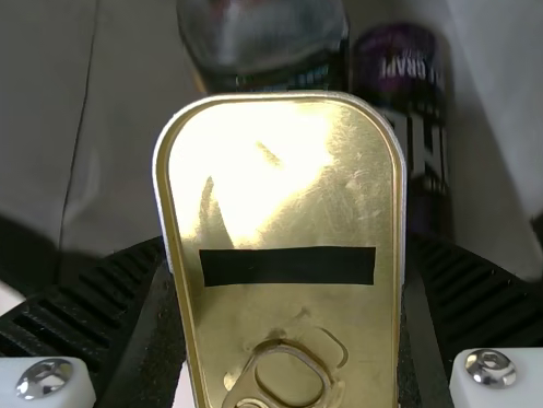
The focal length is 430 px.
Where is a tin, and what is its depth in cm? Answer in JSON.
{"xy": [281, 187], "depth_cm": 9.3}
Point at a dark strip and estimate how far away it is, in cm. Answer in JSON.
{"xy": [297, 264], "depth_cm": 9.8}
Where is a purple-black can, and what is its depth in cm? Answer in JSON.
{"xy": [397, 71], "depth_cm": 22.5}
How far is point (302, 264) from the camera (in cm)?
9.8
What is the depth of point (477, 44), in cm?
27.7
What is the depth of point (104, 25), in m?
0.311
